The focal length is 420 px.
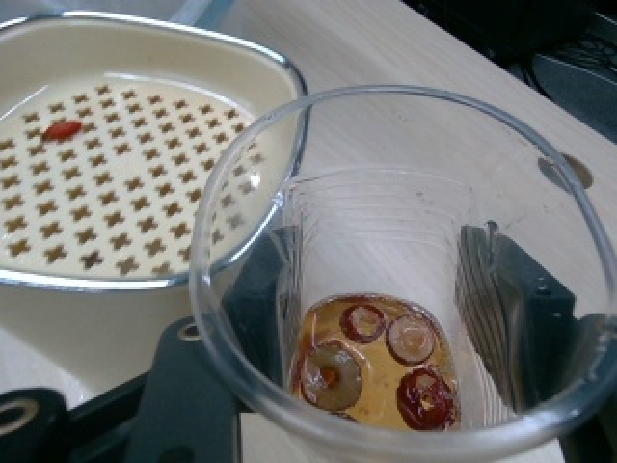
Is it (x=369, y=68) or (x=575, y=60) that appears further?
(x=575, y=60)

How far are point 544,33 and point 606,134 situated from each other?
0.503m

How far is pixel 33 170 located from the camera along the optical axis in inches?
7.03

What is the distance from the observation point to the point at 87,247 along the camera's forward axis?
158 millimetres

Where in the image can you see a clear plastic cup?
[411,280]

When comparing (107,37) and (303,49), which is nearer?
(107,37)

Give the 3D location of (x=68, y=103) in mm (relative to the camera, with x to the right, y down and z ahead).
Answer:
(-111, -60, 203)

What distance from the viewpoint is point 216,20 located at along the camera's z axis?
1.039 feet

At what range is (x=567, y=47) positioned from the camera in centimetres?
183.3

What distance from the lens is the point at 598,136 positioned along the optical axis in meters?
0.404

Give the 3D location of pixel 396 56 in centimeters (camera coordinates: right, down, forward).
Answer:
(9.9, -19.5, 46.1)

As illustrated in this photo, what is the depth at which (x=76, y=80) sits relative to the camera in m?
0.210

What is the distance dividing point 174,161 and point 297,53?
0.309 m

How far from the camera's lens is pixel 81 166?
18.0 centimetres

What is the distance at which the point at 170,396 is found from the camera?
5.9 cm

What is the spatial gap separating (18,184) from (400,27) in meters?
0.463

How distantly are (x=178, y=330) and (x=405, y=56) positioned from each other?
0.463 meters

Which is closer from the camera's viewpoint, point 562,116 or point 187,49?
point 187,49
